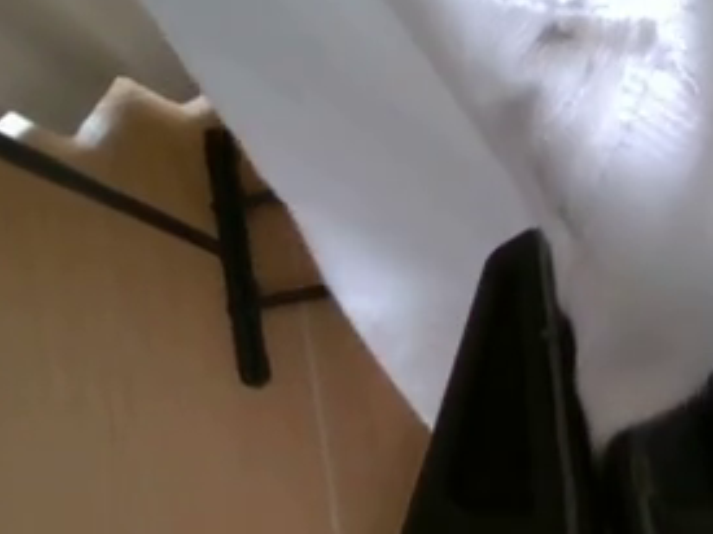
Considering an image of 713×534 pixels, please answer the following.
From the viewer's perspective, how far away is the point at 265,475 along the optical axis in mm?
1296

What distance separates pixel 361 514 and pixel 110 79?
72.6 cm

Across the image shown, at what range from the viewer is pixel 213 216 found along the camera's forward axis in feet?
4.479

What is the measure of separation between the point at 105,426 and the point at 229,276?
0.304m

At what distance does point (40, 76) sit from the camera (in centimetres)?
124.2

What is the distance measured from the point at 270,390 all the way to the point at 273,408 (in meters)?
0.028

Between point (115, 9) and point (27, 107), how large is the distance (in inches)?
12.53

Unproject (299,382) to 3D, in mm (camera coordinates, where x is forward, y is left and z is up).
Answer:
(1313, 79, -175)

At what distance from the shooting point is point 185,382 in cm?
135.8

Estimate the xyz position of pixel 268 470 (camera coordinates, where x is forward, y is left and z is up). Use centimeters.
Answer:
(129.6, 12.5, -30.5)

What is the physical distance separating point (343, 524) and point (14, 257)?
0.694 meters

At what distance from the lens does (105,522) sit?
1344mm

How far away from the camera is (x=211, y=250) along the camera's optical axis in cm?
134.7

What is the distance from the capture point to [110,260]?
4.699 feet

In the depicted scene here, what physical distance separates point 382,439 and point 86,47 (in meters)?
0.667

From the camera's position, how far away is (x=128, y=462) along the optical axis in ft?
4.444

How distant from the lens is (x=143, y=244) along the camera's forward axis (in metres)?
1.421

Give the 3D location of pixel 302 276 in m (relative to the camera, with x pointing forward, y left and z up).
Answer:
(1.332, 0.076, -0.014)
